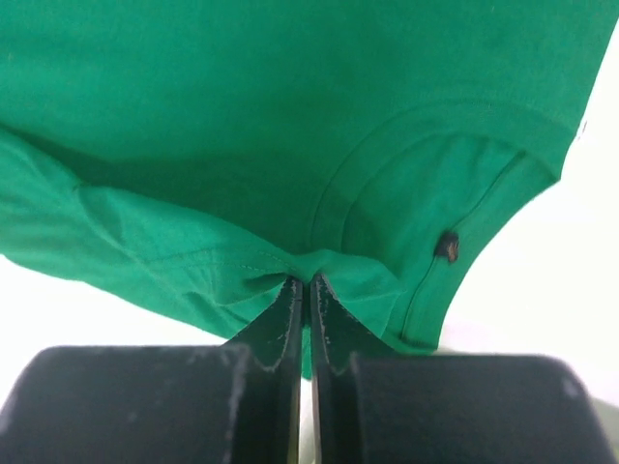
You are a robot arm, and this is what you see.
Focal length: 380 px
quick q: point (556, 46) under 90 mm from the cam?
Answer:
No
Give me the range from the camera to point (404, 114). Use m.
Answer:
0.199 m
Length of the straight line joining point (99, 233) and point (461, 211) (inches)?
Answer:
8.5 in
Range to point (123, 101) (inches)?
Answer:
8.2 in
